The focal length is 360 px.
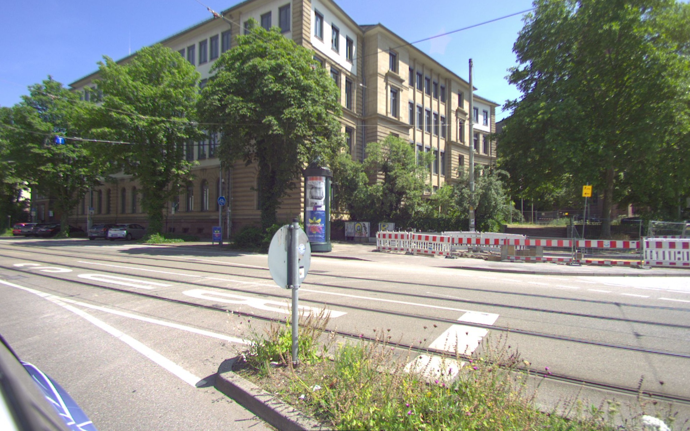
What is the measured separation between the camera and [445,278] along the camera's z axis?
34.1 ft

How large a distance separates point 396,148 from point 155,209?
60.7 ft

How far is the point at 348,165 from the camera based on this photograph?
89.8 feet

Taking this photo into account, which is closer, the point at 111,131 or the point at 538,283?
the point at 538,283

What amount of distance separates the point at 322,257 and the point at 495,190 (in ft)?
40.7

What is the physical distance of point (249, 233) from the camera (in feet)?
69.0

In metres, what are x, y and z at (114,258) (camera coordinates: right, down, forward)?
(-10.12, 1.95, 16.10)

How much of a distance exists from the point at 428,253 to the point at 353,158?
17.4 meters

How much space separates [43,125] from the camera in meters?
32.8

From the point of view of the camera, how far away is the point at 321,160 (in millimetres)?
18957

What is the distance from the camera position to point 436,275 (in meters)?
11.2

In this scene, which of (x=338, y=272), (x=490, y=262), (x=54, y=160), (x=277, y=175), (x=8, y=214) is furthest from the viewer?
(x=8, y=214)

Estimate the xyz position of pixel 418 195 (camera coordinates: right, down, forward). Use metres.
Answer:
(5.56, -1.31, 25.24)

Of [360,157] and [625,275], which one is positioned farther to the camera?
[360,157]

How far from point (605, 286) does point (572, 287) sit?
0.85 metres

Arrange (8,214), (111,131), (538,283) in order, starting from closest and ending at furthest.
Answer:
(538,283) → (111,131) → (8,214)

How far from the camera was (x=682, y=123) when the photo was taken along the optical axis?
22.2 m

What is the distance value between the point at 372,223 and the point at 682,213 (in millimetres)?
27672

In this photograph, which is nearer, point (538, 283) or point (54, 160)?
point (538, 283)

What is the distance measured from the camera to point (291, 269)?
11.9 metres

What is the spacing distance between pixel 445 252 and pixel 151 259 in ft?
48.6

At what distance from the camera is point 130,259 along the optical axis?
16062 millimetres

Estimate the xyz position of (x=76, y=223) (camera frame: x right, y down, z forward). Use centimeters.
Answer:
(-3420, 124, 4650)
